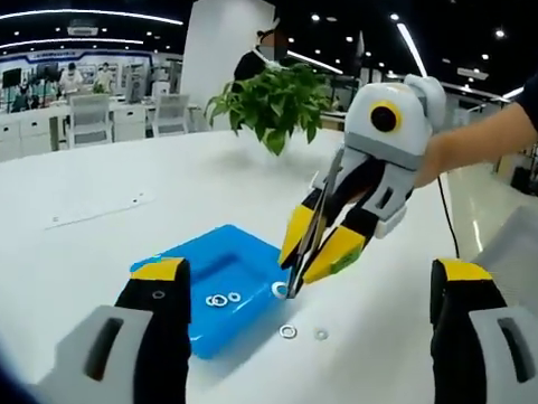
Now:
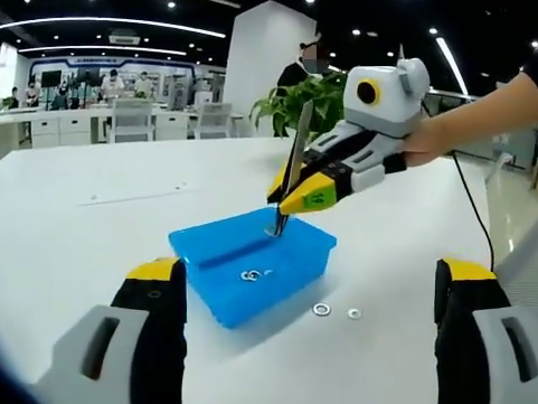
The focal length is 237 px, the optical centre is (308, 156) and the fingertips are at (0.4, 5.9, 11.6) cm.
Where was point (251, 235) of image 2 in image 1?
[213, 255]
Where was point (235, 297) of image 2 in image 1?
[204, 324]
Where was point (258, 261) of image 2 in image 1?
[224, 284]
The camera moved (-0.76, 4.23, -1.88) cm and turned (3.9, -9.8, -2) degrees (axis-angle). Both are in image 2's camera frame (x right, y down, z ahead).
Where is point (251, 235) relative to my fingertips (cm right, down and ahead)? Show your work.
Match in image 1: (213, 255)
Lens distortion: too large to triangulate
Depth by eye ≈ 31.5 cm
Right of the camera ≈ -8.2 cm
Down from the camera ≈ 11.1 cm
From the fingertips = (right, down, depth) − fingertips = (-8.2, 11.1, 31.5) − (0.4, 5.9, 11.6) = (-8.6, 5.2, 19.9) cm
Would closing now pinch that exact spot? no
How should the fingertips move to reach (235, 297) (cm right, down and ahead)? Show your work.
Match in image 1: (204, 324)
Lens distortion: too large to triangulate
Depth by eye ≈ 16.3 cm
Right of the camera ≈ -6.0 cm
Down from the camera ≈ 11.5 cm
From the fingertips = (right, down, depth) − fingertips = (-6.0, 11.5, 16.3) − (0.4, 5.9, 11.6) = (-6.4, 5.6, 4.7) cm
Would closing now pinch that exact spot? no
